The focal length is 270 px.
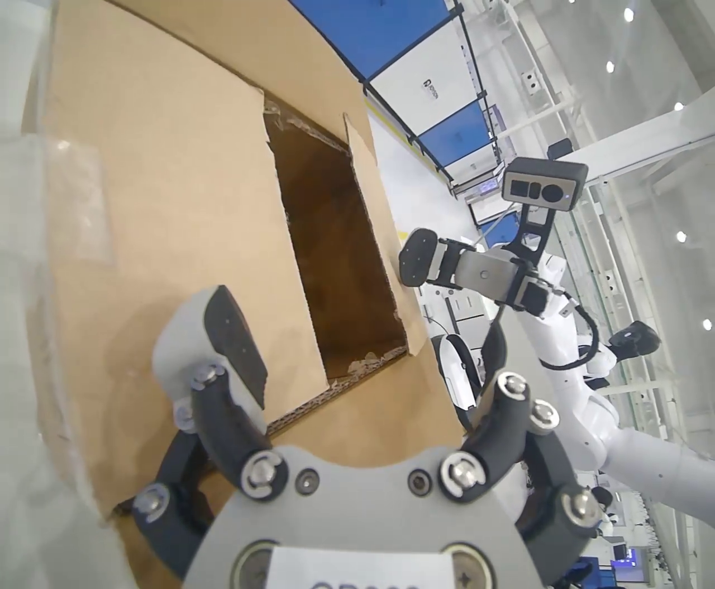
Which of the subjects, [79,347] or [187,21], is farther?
[187,21]

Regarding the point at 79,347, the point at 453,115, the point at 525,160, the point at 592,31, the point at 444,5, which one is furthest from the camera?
the point at 592,31

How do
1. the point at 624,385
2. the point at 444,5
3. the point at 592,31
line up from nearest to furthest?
the point at 444,5, the point at 592,31, the point at 624,385

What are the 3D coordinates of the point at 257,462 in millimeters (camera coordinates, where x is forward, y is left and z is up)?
(59, 24, -38)

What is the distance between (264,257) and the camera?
0.544ft

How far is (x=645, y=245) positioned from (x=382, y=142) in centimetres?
756.0

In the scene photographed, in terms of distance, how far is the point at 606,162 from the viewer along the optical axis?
520.8 cm

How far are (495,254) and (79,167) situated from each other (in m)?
0.316

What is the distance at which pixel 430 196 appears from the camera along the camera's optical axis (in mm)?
4116

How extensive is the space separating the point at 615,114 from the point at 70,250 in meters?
8.434

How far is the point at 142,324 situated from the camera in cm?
10.5

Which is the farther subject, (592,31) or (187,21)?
(592,31)

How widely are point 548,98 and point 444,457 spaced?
25.147ft

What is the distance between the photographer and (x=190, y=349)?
7.6 centimetres

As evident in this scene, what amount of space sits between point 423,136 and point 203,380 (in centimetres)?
468.5

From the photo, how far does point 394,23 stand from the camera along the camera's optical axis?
218.3cm

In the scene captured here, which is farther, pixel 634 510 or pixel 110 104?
pixel 634 510

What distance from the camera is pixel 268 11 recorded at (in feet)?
0.698

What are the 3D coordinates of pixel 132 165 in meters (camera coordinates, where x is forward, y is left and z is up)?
(0.114, 0.105, 0.058)

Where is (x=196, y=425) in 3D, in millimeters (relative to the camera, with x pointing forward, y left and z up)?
(66, 43, -34)

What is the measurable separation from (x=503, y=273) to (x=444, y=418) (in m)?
0.168

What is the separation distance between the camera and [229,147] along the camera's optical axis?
0.526 feet

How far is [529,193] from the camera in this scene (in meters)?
0.250
